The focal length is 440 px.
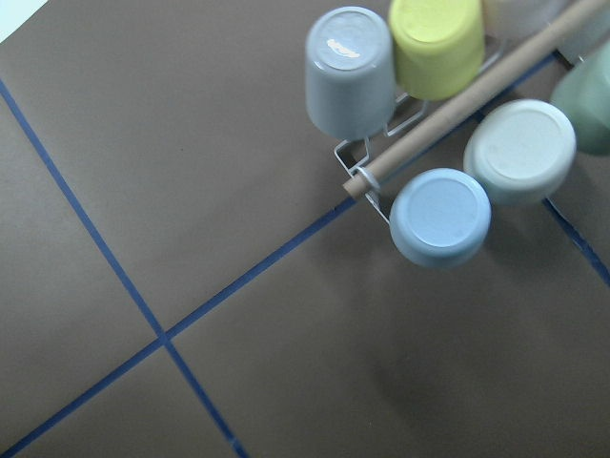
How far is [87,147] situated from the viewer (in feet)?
1.660

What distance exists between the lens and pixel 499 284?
1.401ft

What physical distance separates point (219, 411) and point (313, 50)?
37.4 cm

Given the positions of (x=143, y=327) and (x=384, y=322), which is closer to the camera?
(x=384, y=322)

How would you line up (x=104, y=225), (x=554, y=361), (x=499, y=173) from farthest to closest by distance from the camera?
(x=104, y=225) → (x=554, y=361) → (x=499, y=173)

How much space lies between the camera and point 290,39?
1.528 feet

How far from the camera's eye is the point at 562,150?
268 millimetres

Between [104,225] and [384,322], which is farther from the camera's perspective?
[104,225]

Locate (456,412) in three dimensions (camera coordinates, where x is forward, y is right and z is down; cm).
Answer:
(43.3, 14.7, 17.7)

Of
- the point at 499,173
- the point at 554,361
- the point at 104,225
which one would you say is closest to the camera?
the point at 499,173

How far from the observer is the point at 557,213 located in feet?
1.374

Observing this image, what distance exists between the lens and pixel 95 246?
0.503 metres

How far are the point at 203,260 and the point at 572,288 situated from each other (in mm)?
368

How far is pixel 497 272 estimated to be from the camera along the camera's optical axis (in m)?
0.428

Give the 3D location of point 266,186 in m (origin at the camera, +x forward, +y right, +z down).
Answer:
(0.468, -0.041, -0.048)

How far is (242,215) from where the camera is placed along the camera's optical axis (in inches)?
18.62

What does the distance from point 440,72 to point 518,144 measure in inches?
3.08

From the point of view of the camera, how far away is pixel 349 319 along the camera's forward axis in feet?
1.484

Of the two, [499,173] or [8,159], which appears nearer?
[499,173]

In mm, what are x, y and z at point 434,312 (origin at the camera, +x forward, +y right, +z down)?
(438, 127, 80)

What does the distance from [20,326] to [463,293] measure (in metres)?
0.500

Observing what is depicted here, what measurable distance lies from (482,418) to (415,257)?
23.3 centimetres

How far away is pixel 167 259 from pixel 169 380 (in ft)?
0.436
